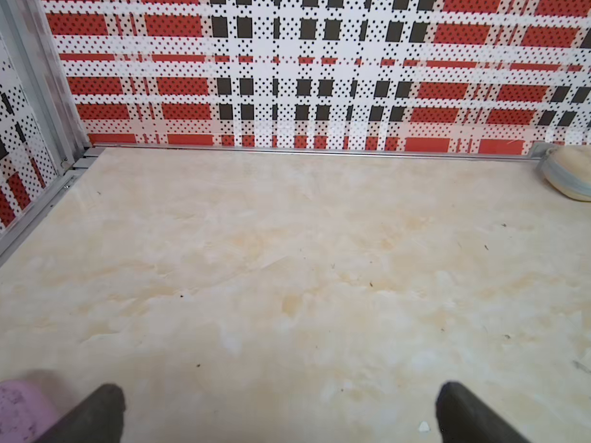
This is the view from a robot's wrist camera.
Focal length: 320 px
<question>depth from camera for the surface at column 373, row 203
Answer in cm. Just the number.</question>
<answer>36.5</answer>
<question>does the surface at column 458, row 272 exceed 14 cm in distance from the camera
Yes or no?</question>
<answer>Yes</answer>
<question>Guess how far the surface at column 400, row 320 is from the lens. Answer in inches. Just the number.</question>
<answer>9.9</answer>
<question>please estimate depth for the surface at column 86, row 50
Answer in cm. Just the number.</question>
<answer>39.2</answer>
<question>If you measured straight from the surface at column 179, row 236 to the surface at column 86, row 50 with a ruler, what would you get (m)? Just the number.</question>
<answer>0.279</answer>
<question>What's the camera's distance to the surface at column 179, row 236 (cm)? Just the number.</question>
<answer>30.4</answer>
